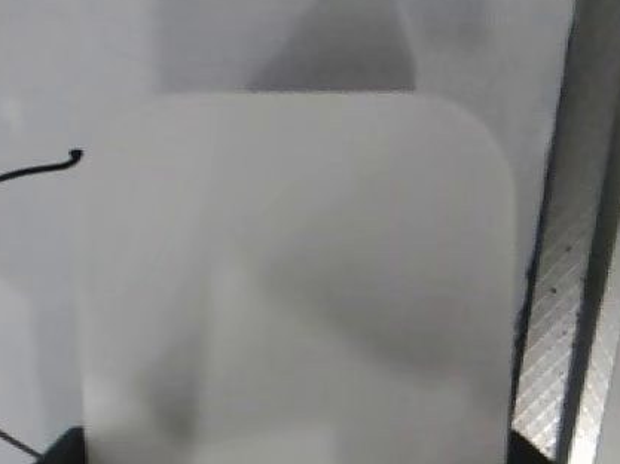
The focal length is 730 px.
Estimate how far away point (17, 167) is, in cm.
14.2
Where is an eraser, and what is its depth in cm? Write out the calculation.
Pixel: (295, 287)
Endpoints: (84, 397), (504, 397)
Size in the image = 504 − 84 = 420 px
True size ≈ 5.9 cm
Depth = focal length × true size ÷ size in the image = 730 × 5.9 ÷ 420 = 10.3 cm
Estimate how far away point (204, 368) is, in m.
0.10
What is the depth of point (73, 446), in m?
0.11
